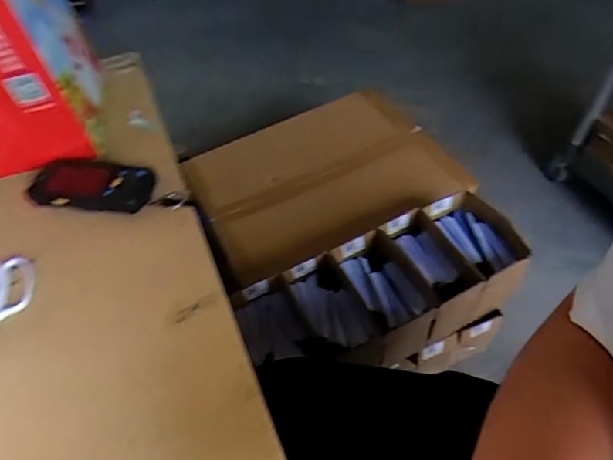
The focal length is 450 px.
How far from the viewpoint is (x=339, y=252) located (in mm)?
1075

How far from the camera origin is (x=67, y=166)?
0.583 meters

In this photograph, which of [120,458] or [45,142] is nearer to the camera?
[120,458]

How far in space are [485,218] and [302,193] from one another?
2.251ft

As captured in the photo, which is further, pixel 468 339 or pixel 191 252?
pixel 468 339

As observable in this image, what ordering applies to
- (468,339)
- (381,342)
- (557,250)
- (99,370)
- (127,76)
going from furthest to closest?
1. (557,250)
2. (468,339)
3. (381,342)
4. (127,76)
5. (99,370)

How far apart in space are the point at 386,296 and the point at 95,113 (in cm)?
68.8

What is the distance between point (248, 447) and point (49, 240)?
0.346 meters

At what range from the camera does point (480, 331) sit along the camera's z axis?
1.192 meters

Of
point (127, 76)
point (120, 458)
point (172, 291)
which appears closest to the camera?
point (120, 458)

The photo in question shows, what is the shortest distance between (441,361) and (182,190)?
2.972 feet

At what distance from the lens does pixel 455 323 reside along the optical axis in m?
1.082

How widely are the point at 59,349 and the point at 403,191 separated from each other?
2.014 metres

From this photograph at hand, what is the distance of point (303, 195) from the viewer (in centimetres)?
169.6

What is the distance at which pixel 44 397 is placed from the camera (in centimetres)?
43.6

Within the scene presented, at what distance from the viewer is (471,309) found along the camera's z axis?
1077 mm

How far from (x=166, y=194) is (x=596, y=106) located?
68.37 inches

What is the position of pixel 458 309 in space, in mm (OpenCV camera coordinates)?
(349, 183, 1022)

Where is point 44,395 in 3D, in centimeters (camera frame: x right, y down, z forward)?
(-25.6, 16.2, 43.7)

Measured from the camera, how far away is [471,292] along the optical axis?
978mm

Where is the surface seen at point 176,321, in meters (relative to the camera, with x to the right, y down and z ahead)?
(-0.137, 0.096, 0.471)

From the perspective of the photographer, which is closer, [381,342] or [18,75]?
[18,75]

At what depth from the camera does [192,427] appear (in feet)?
1.338
